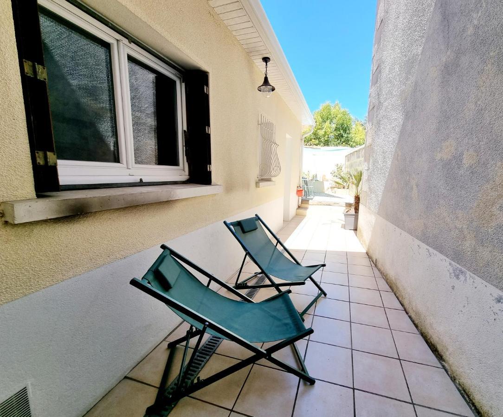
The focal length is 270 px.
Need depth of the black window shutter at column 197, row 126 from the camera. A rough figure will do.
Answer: It's roughly 2.17 m from the lens.
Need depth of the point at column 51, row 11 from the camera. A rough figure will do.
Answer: It's roughly 1.32 m from the lens.
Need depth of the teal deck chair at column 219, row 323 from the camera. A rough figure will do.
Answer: It's roughly 1.56 m from the lens.
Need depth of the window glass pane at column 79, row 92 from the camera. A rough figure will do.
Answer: It's roughly 1.44 m from the lens.
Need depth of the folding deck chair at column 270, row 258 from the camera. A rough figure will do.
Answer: It's roughly 2.48 m from the lens.
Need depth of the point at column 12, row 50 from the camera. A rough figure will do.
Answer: It's roughly 1.13 m from the lens.
